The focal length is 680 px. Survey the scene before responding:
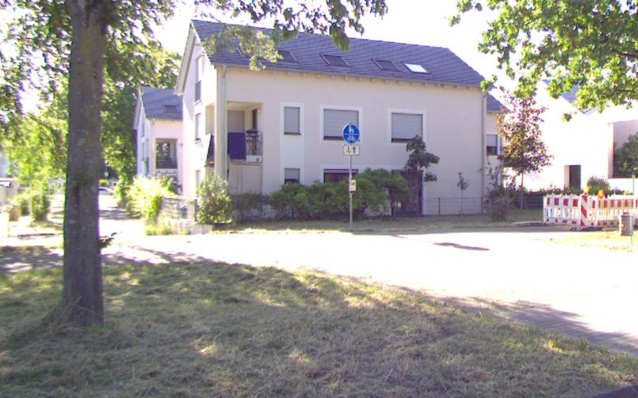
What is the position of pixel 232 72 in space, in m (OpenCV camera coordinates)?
(-3.84, -5.62, 31.74)

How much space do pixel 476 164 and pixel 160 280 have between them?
28.7m

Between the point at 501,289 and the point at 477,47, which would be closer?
the point at 501,289

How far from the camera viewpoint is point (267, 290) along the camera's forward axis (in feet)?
29.0

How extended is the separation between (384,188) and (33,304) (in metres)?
24.4

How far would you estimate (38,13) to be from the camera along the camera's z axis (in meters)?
18.0

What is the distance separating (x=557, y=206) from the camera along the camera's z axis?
78.2ft

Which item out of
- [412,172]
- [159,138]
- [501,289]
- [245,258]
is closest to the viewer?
[501,289]

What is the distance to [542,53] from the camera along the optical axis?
1952 cm

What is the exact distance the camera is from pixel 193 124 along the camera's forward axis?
122ft

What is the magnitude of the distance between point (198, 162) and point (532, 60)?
20099mm

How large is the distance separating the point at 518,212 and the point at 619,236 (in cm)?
1675

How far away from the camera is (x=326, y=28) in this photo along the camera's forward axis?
8.14m

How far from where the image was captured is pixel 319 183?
30.5 m

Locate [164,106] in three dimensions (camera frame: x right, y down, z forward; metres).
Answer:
(-12.47, -7.32, 57.80)

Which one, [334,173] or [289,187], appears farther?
[334,173]

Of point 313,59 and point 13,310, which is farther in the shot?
point 313,59

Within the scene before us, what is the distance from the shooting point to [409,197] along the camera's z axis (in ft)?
105

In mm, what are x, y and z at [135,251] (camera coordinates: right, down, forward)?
(-3663, 1023, 14415)

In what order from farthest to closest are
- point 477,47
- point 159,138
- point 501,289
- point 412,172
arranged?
point 159,138 > point 412,172 > point 477,47 > point 501,289

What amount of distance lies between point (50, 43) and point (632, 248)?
16.6 meters

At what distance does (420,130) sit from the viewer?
3521 cm

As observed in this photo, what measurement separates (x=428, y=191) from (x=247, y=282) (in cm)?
2681
